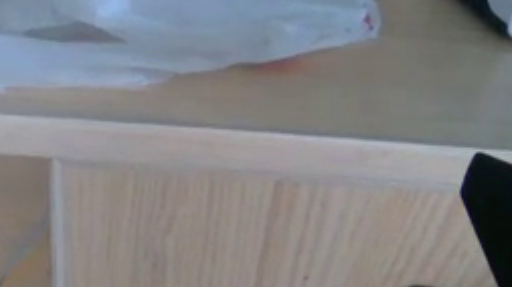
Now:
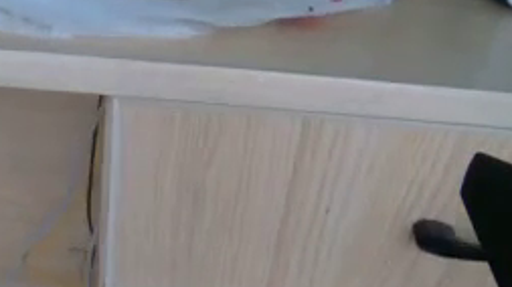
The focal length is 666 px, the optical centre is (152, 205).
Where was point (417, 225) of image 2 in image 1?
out of view
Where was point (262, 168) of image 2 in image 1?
[229, 233]
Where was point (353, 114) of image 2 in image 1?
[331, 175]
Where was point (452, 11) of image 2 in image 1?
[445, 44]
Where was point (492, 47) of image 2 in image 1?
[491, 89]
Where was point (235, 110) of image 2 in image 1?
[196, 170]
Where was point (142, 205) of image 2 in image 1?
[95, 272]
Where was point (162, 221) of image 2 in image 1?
out of view
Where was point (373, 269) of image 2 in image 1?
out of view
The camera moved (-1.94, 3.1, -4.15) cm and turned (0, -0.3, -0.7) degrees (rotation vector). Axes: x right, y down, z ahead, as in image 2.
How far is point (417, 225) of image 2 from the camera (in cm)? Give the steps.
Match in image 1: out of view, so can't triangulate
Depth by eye ≈ 34.4 cm
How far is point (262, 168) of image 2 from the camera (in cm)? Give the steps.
Match in image 1: (229, 233)
Lens distortion: small
Corrected for the turn = (229, 233) rotated by (0, 0.3, 0.7) degrees = (232, 234)
Disparity in y = 234 − 168 = 66 px
Pixels from centre = 234 − 205 = 29 px
Depth = (focal length × move down − pixels from centre × move ahead) ÷ disparity = (666 × 3.1 − 29 × (-4.15)) ÷ 66 = (2064.6 − (-120.35)) ÷ 66 = 2184.95 ÷ 66 = 33.1 cm
